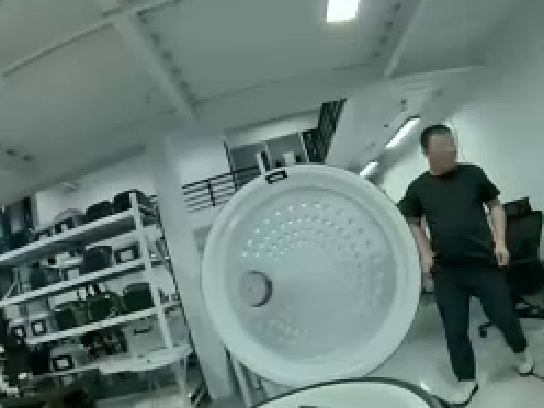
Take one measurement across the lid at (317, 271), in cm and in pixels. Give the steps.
Physical span ≈ 26.7 cm
Edge pixels: (202, 295), (415, 252)
Span in pixels = √((415 - 202)² + (295 - 252)²) = 217 px
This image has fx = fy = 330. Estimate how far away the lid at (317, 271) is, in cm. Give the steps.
Distance from the camera = focal length × physical span / span in pixels = 330 × 26.7 / 217 = 40.6 cm
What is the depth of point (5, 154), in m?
2.65
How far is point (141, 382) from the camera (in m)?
3.17
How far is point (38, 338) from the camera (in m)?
2.57
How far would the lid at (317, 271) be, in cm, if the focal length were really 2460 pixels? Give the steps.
Distance from the camera = focal length × physical span / span in pixels = 2460 × 26.7 / 217 = 302.7 cm
